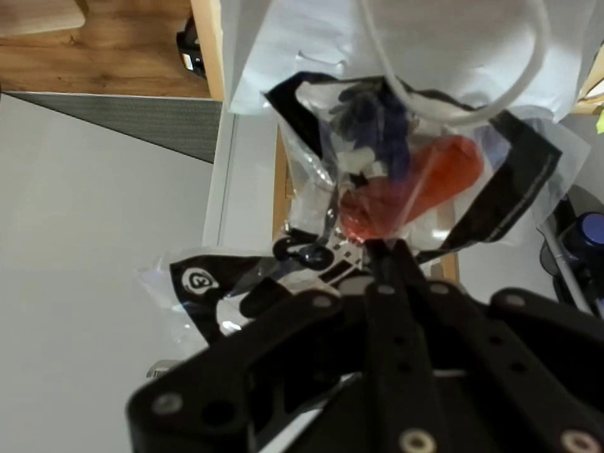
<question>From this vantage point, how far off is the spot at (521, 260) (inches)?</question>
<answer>Approximately 50.8 in.</answer>
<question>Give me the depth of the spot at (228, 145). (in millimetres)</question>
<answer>It's roughly 1572 mm from the lens.</answer>
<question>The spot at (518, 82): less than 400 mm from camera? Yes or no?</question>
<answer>yes</answer>
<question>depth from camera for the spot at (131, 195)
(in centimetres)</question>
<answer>It's 173.8 cm away.</answer>
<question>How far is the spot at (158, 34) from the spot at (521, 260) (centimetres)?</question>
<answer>Somewhere around 132.8 cm.</answer>
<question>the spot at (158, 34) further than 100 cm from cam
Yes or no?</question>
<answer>yes</answer>
